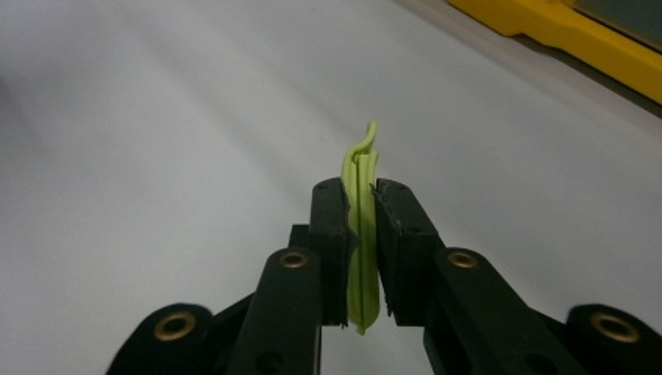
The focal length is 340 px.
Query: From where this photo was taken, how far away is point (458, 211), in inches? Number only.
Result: 6.4
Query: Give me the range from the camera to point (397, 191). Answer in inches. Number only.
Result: 3.6
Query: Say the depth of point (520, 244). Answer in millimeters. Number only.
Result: 154
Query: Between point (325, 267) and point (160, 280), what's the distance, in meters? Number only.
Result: 0.107
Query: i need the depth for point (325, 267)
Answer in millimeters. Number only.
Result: 74
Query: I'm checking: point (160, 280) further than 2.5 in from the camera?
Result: yes
